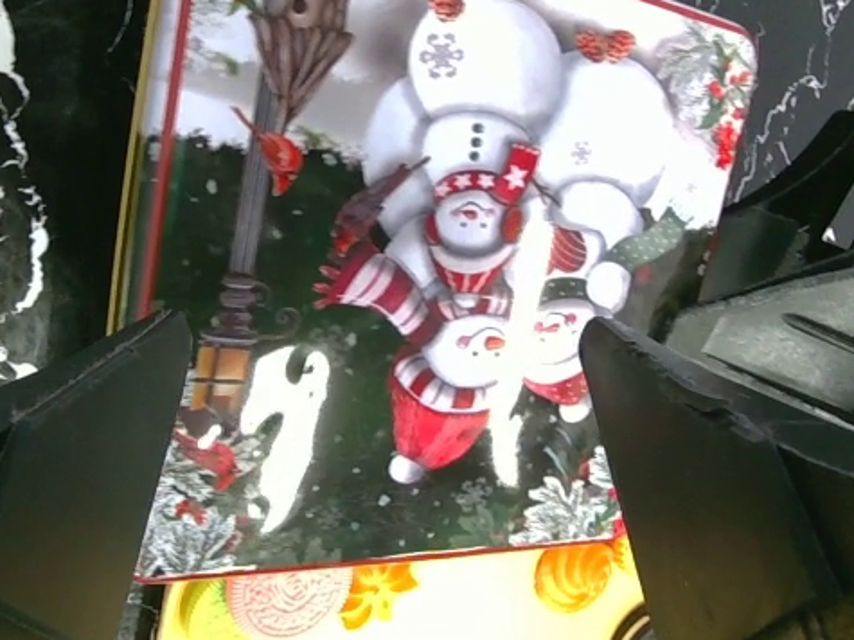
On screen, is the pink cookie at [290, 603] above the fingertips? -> No.
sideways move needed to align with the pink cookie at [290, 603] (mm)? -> From here, 33 millimetres left.
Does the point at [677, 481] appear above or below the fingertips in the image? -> The point at [677, 481] appears below the fingertips in the image.
